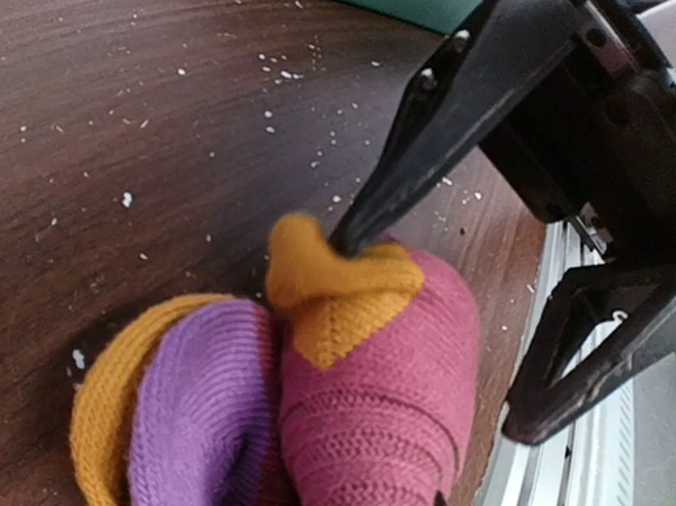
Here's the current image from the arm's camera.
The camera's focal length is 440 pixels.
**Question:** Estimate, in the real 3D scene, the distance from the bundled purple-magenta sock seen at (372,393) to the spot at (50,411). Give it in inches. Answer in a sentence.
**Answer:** distance from the bundled purple-magenta sock seen at (372,393) to the spot at (50,411) is roughly 2.8 inches

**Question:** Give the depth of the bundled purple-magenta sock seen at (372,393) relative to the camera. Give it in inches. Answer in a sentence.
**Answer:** Seen from the camera, the bundled purple-magenta sock seen at (372,393) lies at a depth of 3.2 inches.

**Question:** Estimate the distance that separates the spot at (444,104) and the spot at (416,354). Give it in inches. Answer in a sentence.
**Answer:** Between the spot at (444,104) and the spot at (416,354), the distance is 2.0 inches.

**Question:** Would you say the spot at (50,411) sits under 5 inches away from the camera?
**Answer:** yes

